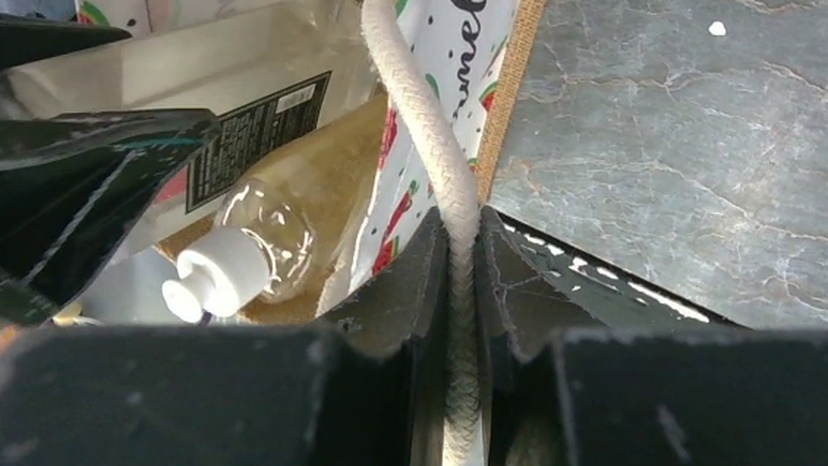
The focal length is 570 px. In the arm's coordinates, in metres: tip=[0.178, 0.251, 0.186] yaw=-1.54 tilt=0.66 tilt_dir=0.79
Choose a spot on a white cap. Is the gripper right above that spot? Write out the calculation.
White cap: pixel (223, 270)
Where the gripper would land: (624, 68)
Gap right in the picture ≈ -0.090 m
Gap up in the picture ≈ -0.039 m
Picture right, in the arm's axes = (cos(yaw), sin(yaw)) = (cos(-1.54), sin(-1.54)) = (0.031, -1.000)
Picture up, in the arm's axes = (-sin(yaw), cos(yaw)) = (1.000, 0.031)
Move = gap right · picture right + gap up · picture up = -0.090 · (0.031, -1.000) + (-0.039) · (1.000, 0.031) = (-0.042, 0.089) m
Target = tip + move = (0.178, 0.251) + (-0.042, 0.089) = (0.136, 0.340) m
Distance to move = √((-0.042)² + 0.089²) = 0.098 m
Lined up (within 0.02 m)? 0.098 ≥ 0.02, so no
